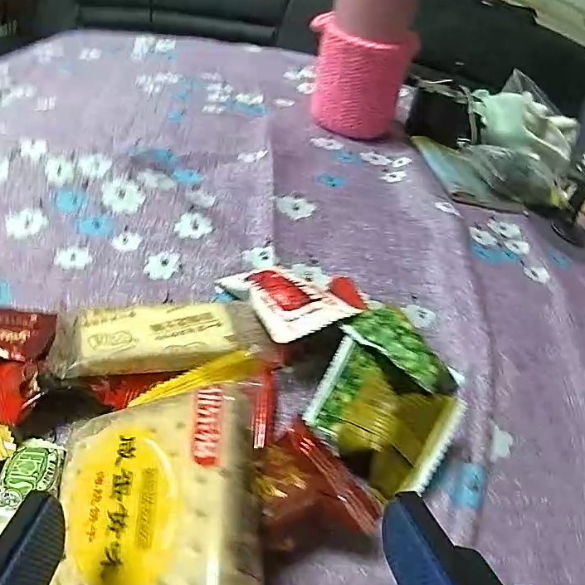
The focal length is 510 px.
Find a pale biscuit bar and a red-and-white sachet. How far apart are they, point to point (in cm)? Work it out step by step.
Pale biscuit bar: at (147, 334), depth ≈ 20.4 cm
Red-and-white sachet: at (296, 301), depth ≈ 21.7 cm
Difference across the image ≈ 6.4 cm
Depth difference = 21.7 − 20.4 = 1.3 cm
Straight-line distance = √(difference across the image² + depth difference²) = √(6.4² + 1.3²) = 6.5 cm
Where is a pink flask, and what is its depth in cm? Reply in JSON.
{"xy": [367, 48], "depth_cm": 33.5}
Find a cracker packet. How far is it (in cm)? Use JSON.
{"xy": [159, 548], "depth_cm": 12.5}
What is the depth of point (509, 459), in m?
0.202
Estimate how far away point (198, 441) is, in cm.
14.1
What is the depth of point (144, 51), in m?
0.530
